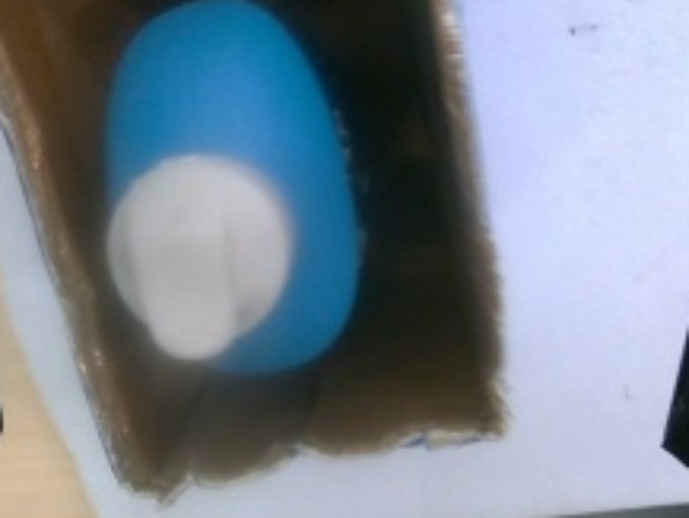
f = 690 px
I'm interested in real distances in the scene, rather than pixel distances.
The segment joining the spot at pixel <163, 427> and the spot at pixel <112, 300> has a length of 4.1 centimetres.
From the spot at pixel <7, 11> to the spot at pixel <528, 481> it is 29.9 centimetres.
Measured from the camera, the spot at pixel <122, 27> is 21.4 centimetres away.
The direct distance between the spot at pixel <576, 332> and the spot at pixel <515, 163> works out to 8.1 centimetres.
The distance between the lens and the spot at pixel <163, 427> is 18.9 centimetres.
